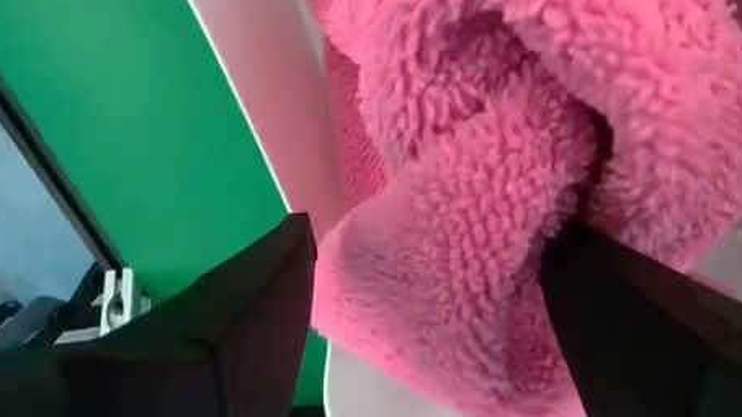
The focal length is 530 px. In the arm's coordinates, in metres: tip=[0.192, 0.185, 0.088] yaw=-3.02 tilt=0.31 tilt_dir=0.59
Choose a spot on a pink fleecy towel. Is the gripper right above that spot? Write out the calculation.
Pink fleecy towel: at (531, 100)
Going straight down, the gripper lands at: (432, 239)
Error right in the image ≈ 0.015 m
Error up in the image ≈ 0.032 m
Image right, in the arm's axes = (cos(yaw), sin(yaw)) = (cos(-3.02), sin(-3.02)) = (-0.993, -0.121)
Image up, in the arm's axes = (-sin(yaw), cos(yaw)) = (0.121, -0.993)
Move = error right × image right + error up × image up = 0.015 × (-0.993, -0.121) + 0.032 × (0.121, -0.993) = (-0.011, -0.034) m
New position = tip + move = (0.192, 0.185) + (-0.011, -0.034) = (0.181, 0.151) m
Length of the move = √((-0.011)² + (-0.034)²) = 0.036 m
Lined up (within 0.02 m)? 0.036 ≥ 0.02, so no
